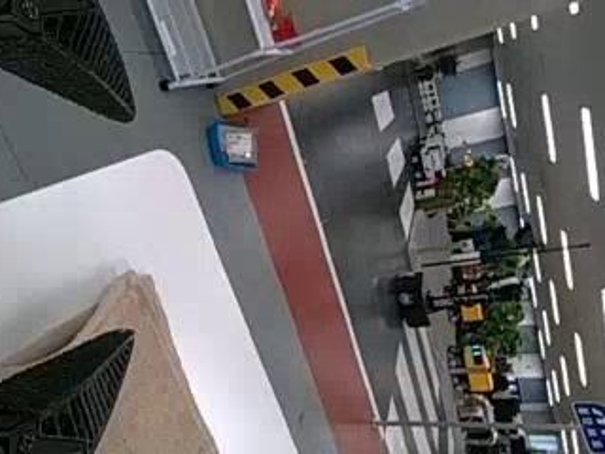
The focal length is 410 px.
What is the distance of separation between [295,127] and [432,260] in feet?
16.45

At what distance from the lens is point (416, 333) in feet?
20.07

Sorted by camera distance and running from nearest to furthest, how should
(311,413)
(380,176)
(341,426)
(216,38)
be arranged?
(216,38) < (311,413) < (341,426) < (380,176)

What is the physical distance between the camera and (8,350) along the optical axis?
28.4 cm

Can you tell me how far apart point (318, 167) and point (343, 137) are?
105.3cm

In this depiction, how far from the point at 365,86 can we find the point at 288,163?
12.180 feet

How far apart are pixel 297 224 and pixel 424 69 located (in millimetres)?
10853

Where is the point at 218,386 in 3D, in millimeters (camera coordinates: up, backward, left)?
(-189, -483, 100)

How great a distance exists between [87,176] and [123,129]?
4.237 ft

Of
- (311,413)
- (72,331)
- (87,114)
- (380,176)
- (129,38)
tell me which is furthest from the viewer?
(380,176)

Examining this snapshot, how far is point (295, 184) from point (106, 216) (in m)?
2.68

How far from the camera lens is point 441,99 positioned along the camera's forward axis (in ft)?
39.59

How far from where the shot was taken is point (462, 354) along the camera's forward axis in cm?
808.8

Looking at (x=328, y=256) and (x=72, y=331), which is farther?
(x=328, y=256)

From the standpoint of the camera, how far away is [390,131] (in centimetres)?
743.0

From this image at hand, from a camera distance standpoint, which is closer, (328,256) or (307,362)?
(307,362)

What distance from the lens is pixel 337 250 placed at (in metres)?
3.58

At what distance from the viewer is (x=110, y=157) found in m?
1.44

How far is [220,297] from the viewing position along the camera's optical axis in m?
0.51

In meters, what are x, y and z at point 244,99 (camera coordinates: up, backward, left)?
(0.662, -2.113, 0.299)

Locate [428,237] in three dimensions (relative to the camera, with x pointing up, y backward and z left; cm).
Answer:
(-21.4, -848.1, -259.0)

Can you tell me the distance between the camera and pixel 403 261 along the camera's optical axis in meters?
6.26

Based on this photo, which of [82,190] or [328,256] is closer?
[82,190]
